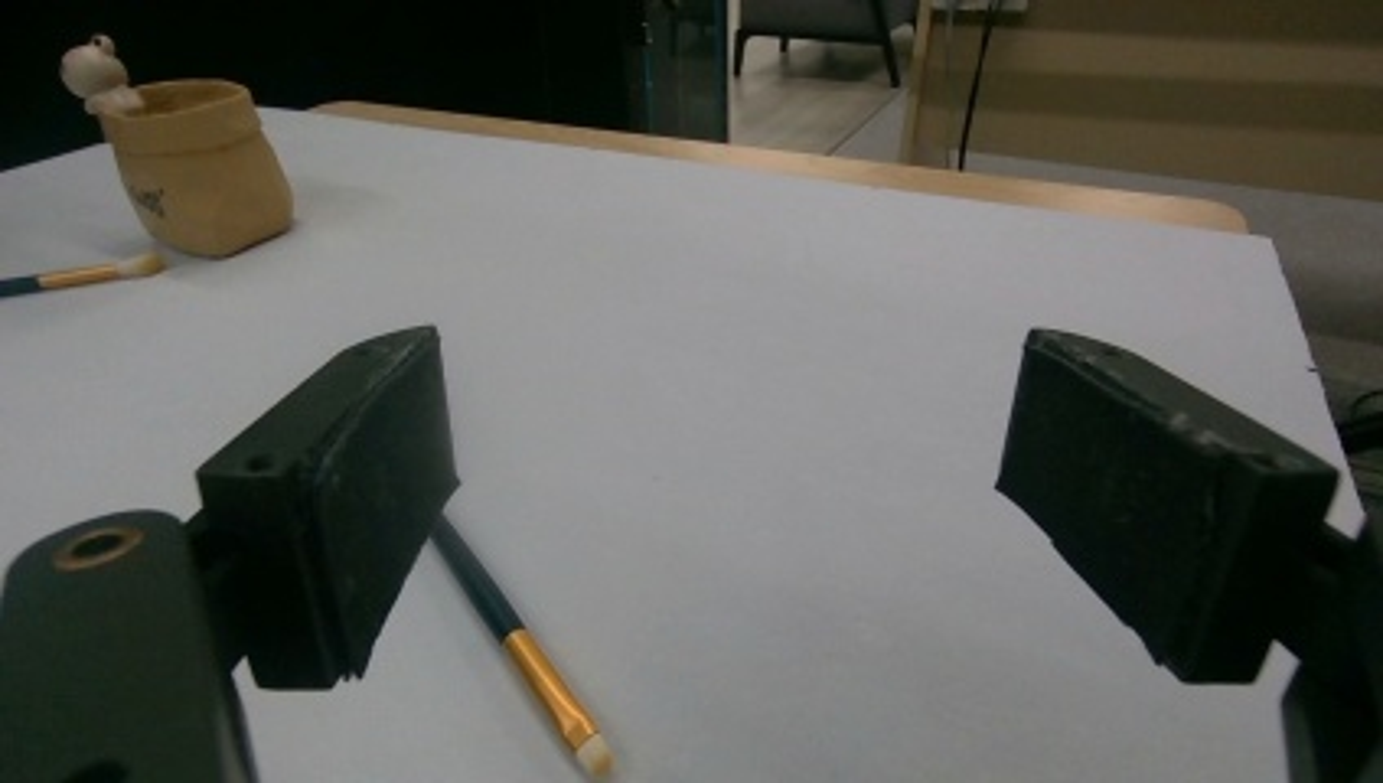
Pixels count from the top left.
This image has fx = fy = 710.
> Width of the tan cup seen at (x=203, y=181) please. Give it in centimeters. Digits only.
7.6
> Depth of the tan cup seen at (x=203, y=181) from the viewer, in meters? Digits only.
0.364
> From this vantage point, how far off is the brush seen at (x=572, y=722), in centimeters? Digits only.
16.0
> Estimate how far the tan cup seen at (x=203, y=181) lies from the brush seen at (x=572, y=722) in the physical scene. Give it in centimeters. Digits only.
35.5
